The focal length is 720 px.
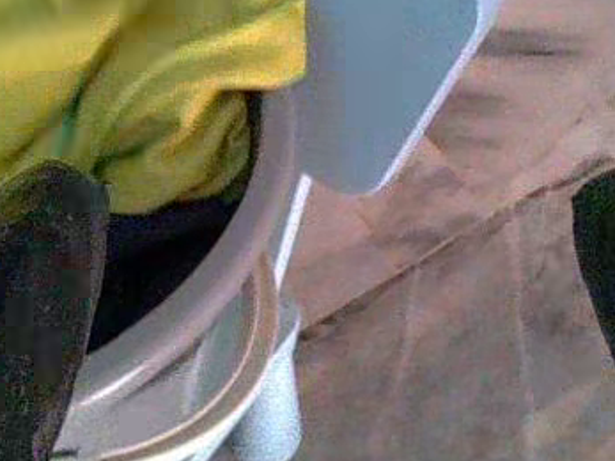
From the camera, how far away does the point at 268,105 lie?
1.008 ft

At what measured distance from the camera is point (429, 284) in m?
0.93

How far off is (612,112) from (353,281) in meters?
0.54

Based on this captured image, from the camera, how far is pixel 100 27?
0.958 ft

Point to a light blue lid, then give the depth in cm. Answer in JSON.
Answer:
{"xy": [325, 23], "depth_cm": 37.5}

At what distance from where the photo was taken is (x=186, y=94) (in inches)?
11.41

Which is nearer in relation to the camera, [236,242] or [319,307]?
[236,242]

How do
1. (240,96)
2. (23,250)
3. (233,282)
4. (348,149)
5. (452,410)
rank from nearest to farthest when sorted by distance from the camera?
(23,250) < (233,282) < (240,96) < (348,149) < (452,410)

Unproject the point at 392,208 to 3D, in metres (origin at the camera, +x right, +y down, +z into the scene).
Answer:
(0.117, -0.031, 0.993)

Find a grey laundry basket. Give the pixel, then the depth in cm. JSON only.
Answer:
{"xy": [210, 265], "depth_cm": 25.9}

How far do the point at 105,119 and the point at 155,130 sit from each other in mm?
21

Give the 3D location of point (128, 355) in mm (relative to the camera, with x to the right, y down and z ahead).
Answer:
(-57, 39, 233)

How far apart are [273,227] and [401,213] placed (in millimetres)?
723

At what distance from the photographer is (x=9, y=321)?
71 mm

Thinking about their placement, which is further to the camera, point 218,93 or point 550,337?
point 550,337

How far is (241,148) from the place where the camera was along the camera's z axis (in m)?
0.31

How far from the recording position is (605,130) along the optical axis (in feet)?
3.67

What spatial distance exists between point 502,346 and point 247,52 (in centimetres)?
68.4

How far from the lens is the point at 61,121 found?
0.30 metres
